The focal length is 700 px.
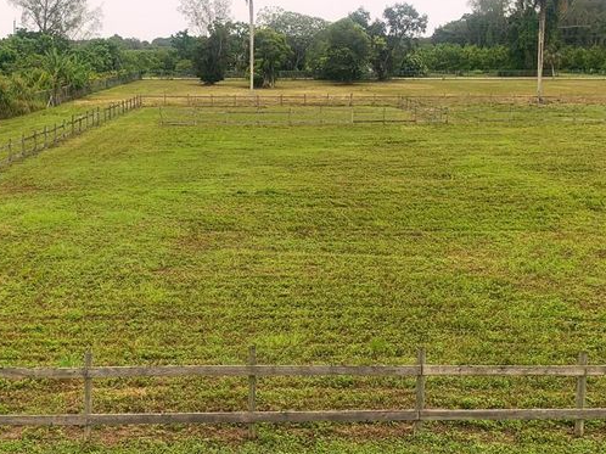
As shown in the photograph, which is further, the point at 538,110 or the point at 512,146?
the point at 538,110

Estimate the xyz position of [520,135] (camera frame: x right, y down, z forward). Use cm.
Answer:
(1088, -463, 3532)

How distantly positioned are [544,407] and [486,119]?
34.1 m

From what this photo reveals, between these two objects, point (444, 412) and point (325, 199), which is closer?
point (444, 412)

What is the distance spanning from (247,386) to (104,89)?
214 feet

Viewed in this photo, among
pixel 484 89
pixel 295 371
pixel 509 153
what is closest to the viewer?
pixel 295 371

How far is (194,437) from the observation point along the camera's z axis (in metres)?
9.02

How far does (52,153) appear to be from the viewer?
98.8 ft

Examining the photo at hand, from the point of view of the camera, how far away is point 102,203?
21.0 metres

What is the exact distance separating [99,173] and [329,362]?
17.3 metres

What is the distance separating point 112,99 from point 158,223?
45.0 meters

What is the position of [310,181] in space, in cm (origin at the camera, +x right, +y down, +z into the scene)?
(26, -158, 2410)

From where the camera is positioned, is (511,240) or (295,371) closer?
(295,371)

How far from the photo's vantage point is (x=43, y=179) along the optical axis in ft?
80.4

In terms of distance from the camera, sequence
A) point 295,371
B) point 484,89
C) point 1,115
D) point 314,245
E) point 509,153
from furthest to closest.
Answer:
point 484,89
point 1,115
point 509,153
point 314,245
point 295,371

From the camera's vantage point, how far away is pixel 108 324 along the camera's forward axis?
489 inches

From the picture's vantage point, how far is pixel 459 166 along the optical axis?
27.1 metres

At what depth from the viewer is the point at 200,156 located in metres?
29.6

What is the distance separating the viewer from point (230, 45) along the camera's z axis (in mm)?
76760

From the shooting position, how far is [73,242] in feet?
55.8

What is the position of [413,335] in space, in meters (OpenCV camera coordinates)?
(1.87, 1.83, 12.21)

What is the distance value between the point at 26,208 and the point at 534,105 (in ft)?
131

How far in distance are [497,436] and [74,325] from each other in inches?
285
